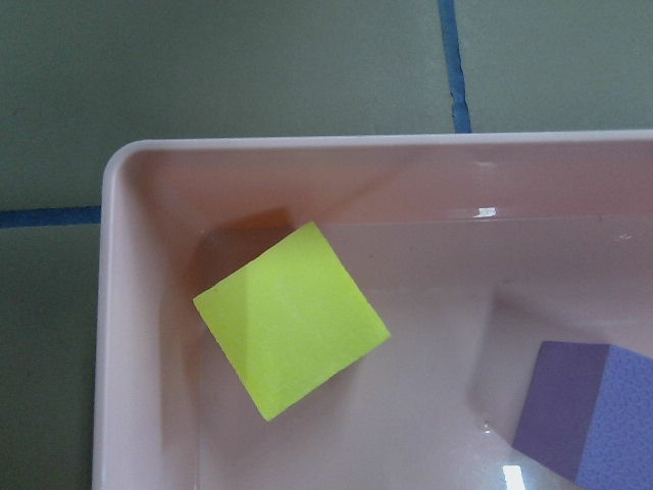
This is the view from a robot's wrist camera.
**What is the distance between the camera and the point at column 598, row 250? Answer in a sentence.**
The camera is 0.273 metres from the point at column 598, row 250.

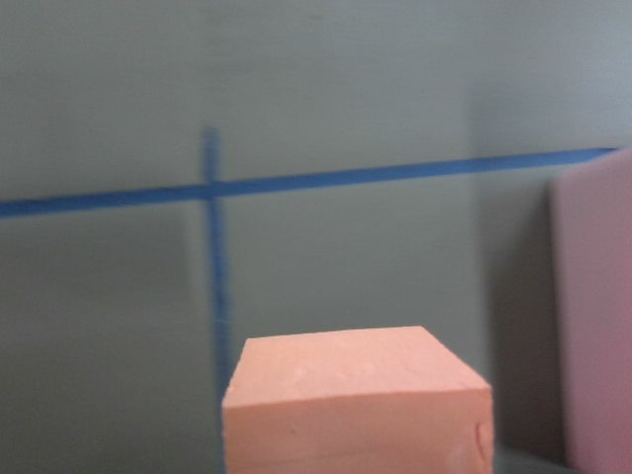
**What is the distance between the camera and the point at column 139, row 168? Answer in a sentence.**
The camera is 0.282 metres from the point at column 139, row 168.

